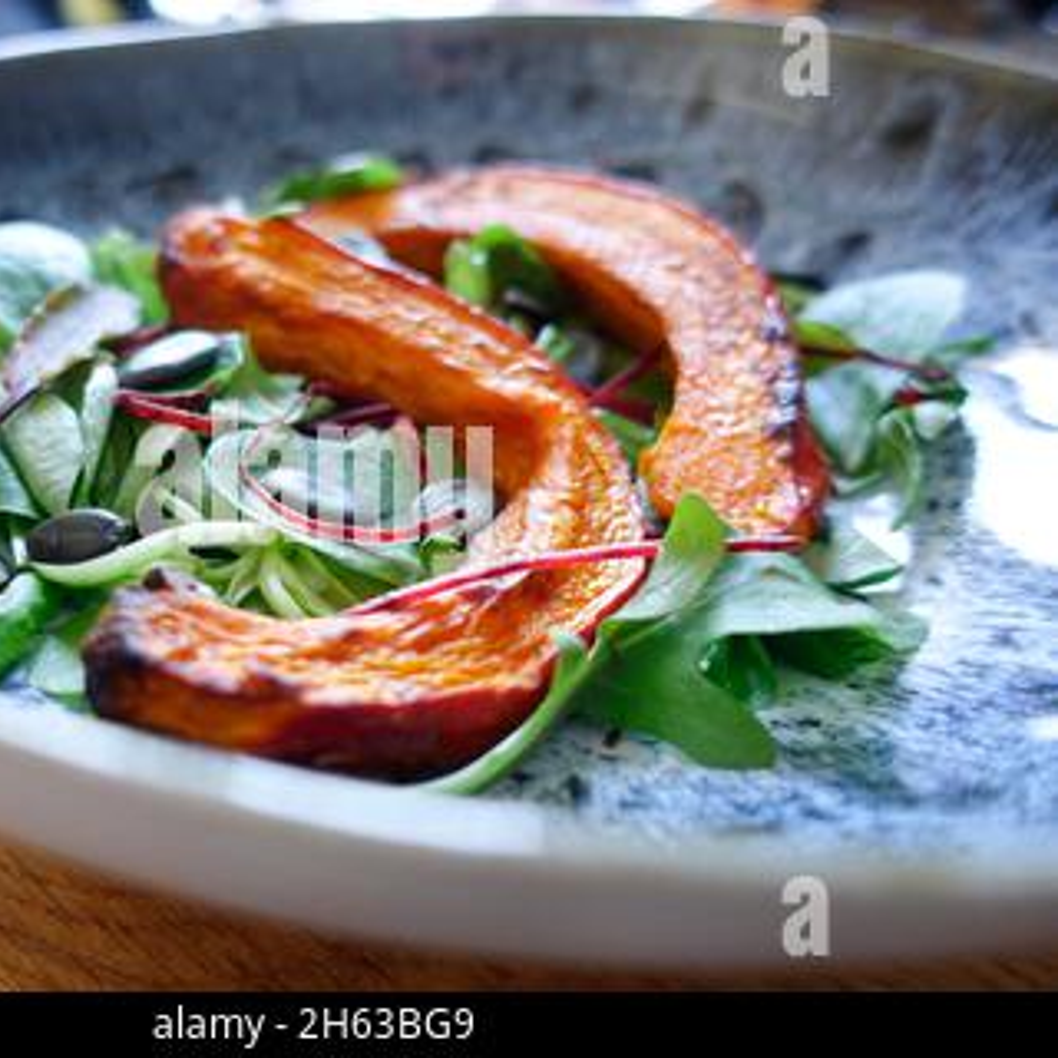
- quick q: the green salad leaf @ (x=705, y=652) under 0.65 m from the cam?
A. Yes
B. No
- A. Yes
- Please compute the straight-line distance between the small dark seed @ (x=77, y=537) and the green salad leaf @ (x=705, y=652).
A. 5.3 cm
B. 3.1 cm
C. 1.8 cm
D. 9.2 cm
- D. 9.2 cm
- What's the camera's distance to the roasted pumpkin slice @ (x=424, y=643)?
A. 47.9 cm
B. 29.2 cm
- B. 29.2 cm
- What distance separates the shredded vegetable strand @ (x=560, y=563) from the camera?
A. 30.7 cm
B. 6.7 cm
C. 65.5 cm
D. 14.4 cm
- A. 30.7 cm
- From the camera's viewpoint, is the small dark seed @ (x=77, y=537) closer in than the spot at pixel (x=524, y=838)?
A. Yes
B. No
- B. No
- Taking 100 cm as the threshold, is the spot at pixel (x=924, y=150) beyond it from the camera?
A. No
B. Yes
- A. No
